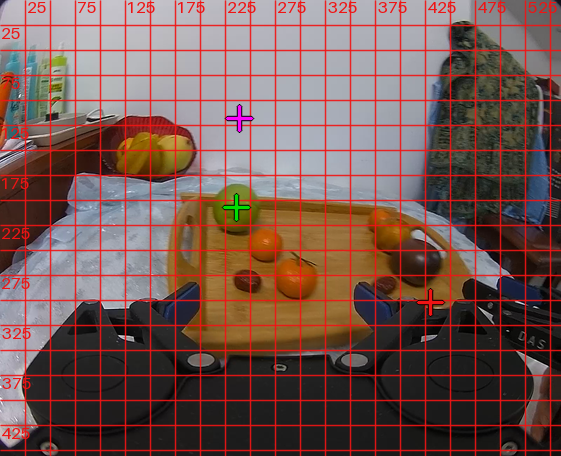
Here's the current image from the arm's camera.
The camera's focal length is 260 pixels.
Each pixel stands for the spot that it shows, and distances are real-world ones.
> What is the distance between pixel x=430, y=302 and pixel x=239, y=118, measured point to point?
0.59 m.
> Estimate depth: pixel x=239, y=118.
0.64 m.
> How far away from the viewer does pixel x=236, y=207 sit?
0.30 m.
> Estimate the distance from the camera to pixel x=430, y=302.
0.26 m.
